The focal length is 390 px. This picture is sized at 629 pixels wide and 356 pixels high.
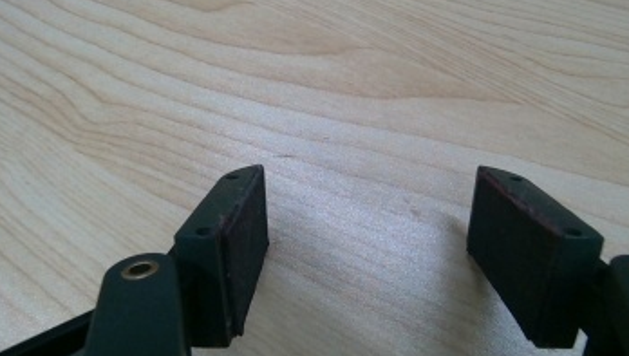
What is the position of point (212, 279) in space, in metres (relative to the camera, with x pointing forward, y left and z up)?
(0.069, 0.017, -0.017)

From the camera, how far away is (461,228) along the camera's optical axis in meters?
0.114

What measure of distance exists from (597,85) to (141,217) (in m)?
0.161

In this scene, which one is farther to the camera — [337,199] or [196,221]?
[337,199]

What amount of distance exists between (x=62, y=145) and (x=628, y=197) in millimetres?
183

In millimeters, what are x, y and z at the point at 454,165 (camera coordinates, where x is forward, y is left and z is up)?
(124, -45, 4)

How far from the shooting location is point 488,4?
6.18 inches

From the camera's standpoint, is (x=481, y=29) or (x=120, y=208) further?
(x=481, y=29)

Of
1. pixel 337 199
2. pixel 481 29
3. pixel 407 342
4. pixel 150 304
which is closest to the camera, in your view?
pixel 150 304

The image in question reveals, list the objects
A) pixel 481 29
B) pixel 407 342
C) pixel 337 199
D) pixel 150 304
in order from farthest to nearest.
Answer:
pixel 481 29, pixel 337 199, pixel 407 342, pixel 150 304

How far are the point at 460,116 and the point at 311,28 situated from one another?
6.8cm

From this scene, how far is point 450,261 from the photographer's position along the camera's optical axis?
0.110m

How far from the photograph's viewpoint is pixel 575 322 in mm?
67

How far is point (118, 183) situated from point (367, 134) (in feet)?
0.267

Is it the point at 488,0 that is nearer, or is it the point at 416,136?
the point at 416,136

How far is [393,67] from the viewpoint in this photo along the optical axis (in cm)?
14.4

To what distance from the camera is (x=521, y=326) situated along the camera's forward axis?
7.4 cm

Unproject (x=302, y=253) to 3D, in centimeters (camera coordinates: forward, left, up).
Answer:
(11.3, 0.3, -2.2)

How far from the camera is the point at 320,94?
14.0 centimetres

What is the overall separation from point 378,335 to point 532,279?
1.78 inches

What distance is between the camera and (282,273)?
11.1 centimetres

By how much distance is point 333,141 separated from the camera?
0.130 meters

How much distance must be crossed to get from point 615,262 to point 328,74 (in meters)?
0.107
